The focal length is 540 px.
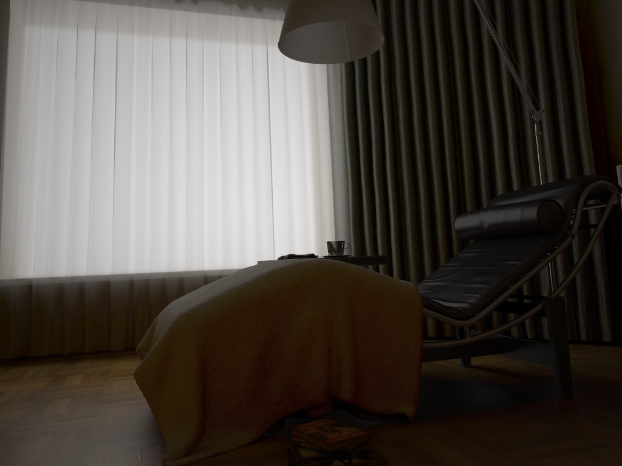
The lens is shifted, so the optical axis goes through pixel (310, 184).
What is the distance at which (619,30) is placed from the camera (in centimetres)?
307

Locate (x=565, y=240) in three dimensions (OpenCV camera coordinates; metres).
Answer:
(0.95, 0.21, 2.00)

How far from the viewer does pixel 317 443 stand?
1301 mm

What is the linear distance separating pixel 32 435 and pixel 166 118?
84.6 inches

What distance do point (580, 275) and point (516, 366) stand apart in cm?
82

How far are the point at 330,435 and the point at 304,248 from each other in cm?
228

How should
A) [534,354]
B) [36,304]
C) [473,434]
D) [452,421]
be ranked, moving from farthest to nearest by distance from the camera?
[36,304] > [534,354] > [452,421] > [473,434]

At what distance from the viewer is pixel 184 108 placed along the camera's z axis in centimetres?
350

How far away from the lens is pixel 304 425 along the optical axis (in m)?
1.41

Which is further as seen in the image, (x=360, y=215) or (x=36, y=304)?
(x=360, y=215)

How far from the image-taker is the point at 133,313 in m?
3.23

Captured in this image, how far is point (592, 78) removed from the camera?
10.6ft

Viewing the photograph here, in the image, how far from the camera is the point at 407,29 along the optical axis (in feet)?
11.7

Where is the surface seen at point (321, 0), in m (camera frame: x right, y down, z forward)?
(0.04, -0.72, 2.10)

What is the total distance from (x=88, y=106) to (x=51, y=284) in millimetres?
1095

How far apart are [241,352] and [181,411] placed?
0.73ft

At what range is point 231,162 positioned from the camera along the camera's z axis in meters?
3.53

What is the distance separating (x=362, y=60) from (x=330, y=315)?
96.4 inches

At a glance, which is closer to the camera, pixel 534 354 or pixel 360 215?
pixel 534 354

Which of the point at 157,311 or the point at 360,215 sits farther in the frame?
the point at 360,215

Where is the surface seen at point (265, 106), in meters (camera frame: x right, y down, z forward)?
(-0.31, -0.53, 3.65)

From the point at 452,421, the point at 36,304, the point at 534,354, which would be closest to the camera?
the point at 452,421

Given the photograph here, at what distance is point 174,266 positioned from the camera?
130 inches
